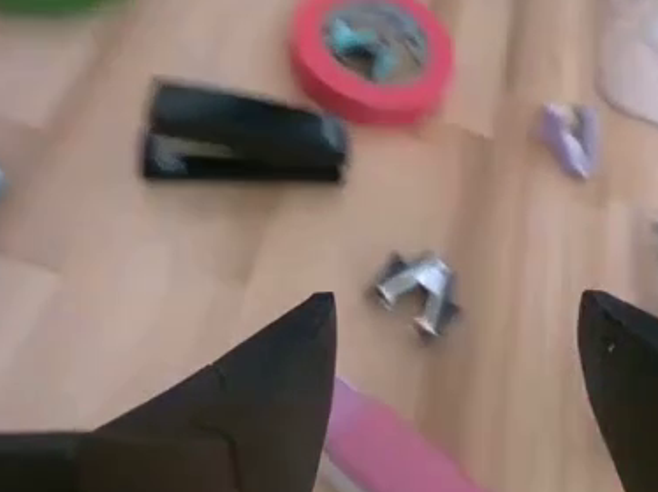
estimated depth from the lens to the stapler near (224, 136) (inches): 12.2
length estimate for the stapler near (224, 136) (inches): 4.3
